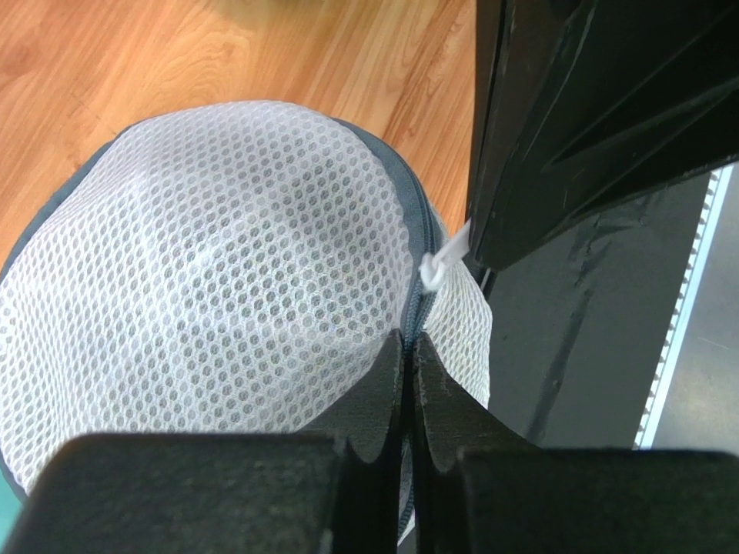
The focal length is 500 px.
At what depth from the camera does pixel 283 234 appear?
0.155m

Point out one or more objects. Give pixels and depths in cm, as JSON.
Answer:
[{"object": "laundry bag", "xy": [202, 265], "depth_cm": 15.5}]

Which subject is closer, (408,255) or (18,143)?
(408,255)

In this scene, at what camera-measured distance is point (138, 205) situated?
16.3 centimetres

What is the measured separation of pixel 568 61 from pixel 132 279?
137mm

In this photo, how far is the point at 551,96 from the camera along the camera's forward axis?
0.079 metres

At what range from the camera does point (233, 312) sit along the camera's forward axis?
15.1 centimetres

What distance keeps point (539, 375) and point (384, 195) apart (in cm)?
18.4

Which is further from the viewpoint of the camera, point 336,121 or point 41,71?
point 41,71

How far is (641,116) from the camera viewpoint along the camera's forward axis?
9.0 centimetres

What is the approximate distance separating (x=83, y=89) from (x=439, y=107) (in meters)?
0.201

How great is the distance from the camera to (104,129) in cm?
28.4

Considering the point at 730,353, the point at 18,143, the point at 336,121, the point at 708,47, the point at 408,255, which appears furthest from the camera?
the point at 730,353

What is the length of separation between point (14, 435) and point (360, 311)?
113 millimetres

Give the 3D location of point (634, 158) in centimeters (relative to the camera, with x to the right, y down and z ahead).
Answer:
(5.9, -2.7, 10.7)

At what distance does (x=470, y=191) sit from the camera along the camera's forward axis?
4.83 inches

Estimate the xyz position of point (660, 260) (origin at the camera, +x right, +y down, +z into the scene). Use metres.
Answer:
(0.187, -0.011, 0.305)

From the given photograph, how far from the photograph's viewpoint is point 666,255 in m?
0.306
